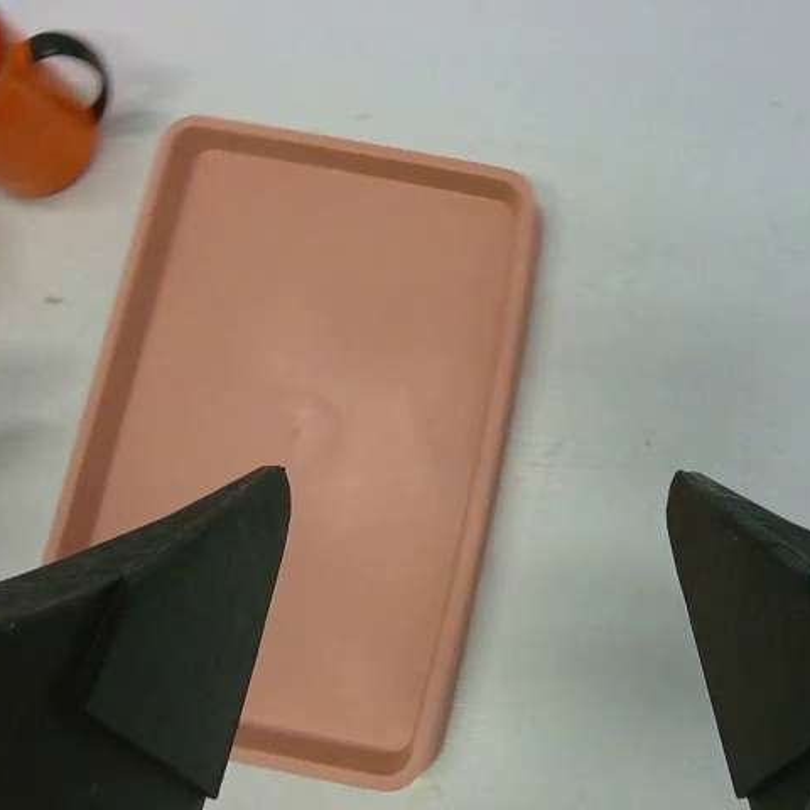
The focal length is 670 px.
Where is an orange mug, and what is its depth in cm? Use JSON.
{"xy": [24, 127], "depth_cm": 37.5}
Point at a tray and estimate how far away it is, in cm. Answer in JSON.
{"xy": [319, 316], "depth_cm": 38.9}
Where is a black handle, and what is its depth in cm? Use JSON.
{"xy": [53, 43], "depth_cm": 36.2}
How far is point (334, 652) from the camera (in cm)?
35.9
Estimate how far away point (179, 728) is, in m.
0.10
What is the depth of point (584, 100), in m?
0.41
